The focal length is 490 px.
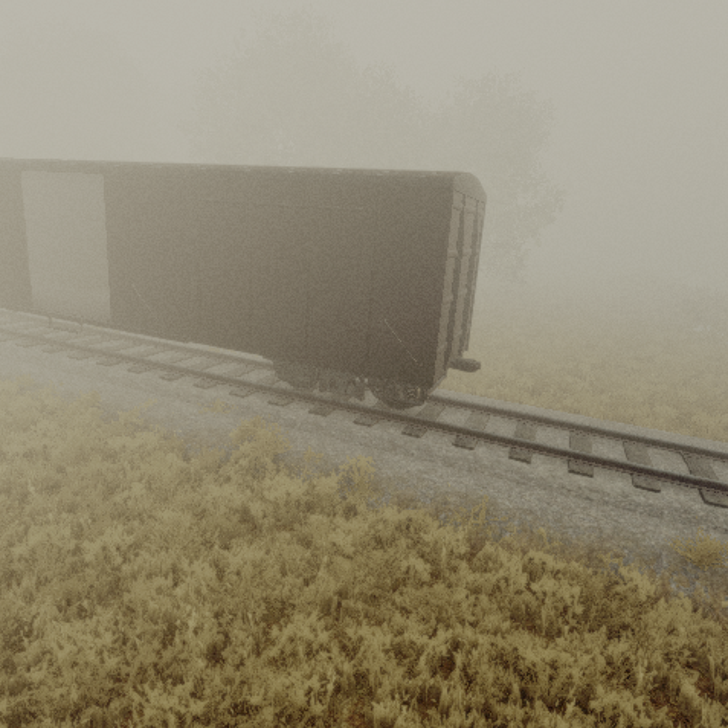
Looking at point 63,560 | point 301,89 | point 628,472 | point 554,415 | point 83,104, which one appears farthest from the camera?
point 83,104

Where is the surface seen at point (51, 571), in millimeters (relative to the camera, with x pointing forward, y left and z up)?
(6171, 3836, -2535)

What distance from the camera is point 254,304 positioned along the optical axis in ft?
33.1

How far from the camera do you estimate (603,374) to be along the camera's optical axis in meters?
16.2

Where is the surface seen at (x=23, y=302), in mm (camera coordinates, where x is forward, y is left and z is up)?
(12814, 8839, 1615)

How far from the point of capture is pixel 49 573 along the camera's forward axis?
616cm

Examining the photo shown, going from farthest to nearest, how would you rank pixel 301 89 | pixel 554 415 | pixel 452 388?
pixel 301 89 > pixel 452 388 > pixel 554 415

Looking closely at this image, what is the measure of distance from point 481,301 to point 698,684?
2736 centimetres

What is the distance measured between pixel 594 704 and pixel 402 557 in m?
2.54

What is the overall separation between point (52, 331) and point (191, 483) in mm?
10672

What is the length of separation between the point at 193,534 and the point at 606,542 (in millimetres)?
5767

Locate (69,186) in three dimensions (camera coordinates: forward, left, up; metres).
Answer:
(15.81, 9.54, 5.77)

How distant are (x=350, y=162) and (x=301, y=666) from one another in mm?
30977

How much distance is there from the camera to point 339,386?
418 inches

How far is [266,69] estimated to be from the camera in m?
31.3

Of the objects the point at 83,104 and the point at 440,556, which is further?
the point at 83,104

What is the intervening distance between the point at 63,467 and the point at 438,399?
7.54m

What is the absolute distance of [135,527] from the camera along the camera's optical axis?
6.94 metres

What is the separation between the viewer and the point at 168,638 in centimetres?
560

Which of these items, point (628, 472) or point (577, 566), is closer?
point (577, 566)

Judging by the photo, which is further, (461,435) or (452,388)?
(452,388)
